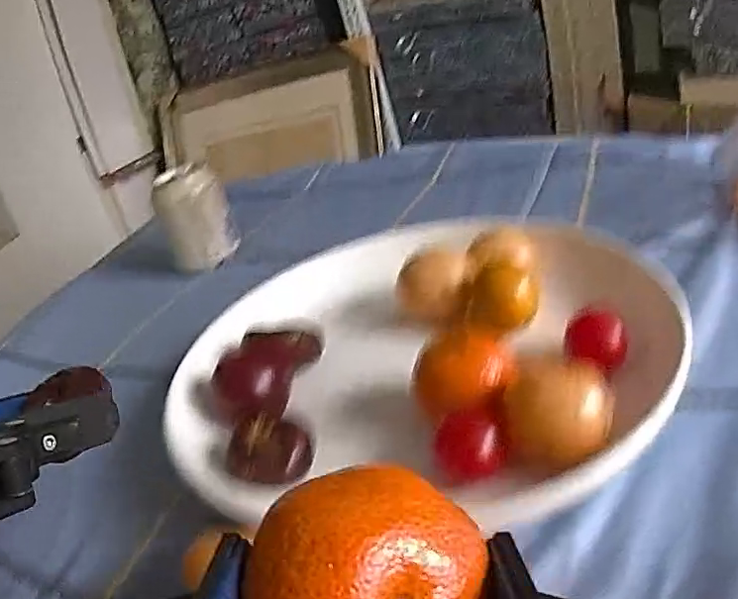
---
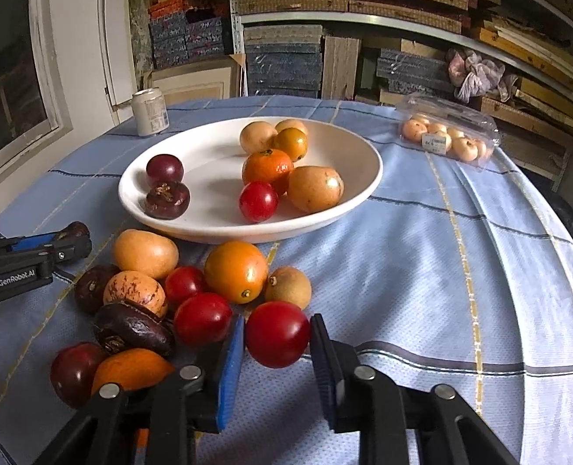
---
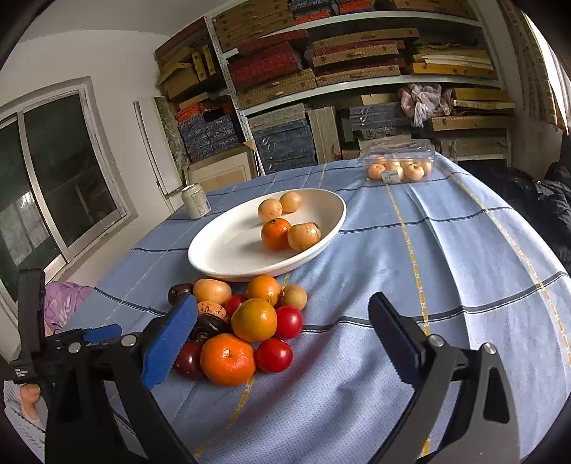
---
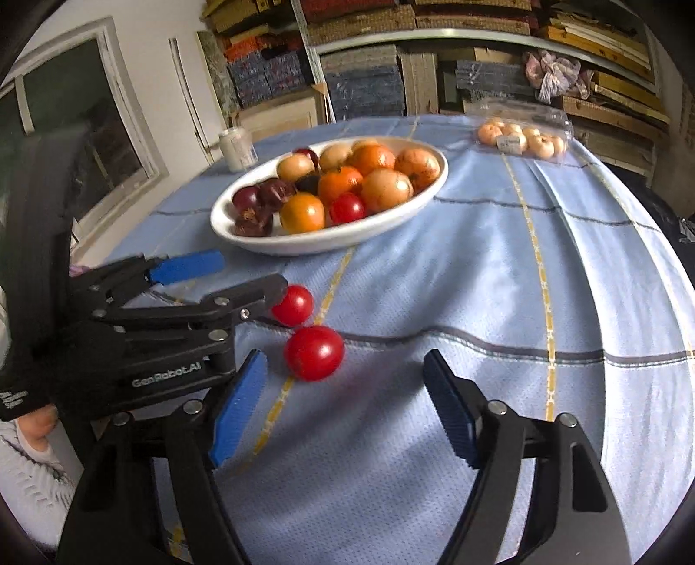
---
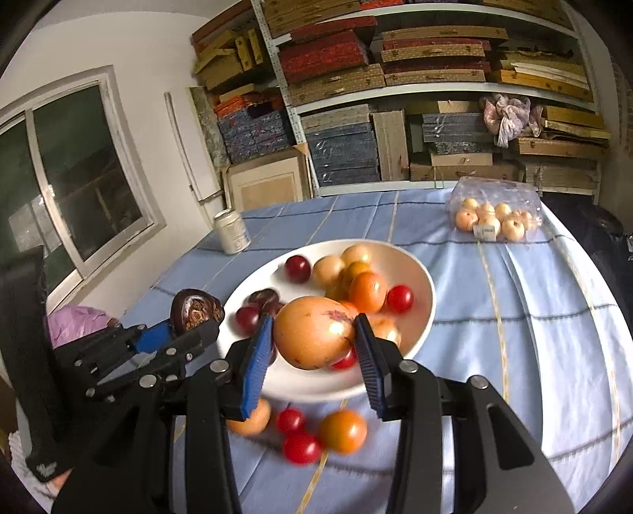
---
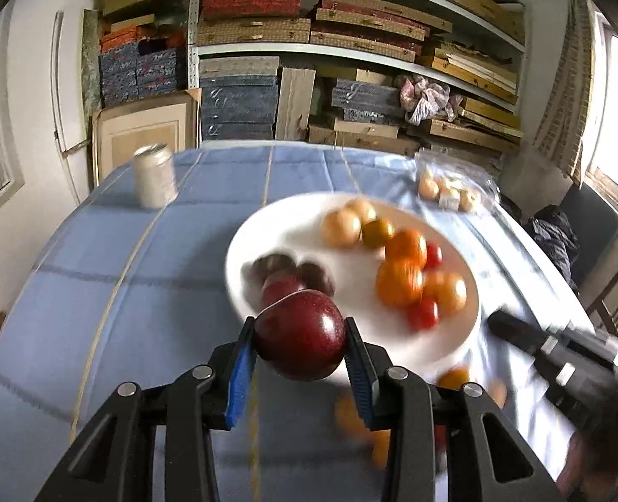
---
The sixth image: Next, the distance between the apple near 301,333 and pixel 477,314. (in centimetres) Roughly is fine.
19
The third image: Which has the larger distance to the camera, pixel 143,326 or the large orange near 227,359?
pixel 143,326
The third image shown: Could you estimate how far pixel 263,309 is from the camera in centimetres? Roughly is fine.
17
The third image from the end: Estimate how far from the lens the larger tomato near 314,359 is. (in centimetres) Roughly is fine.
13
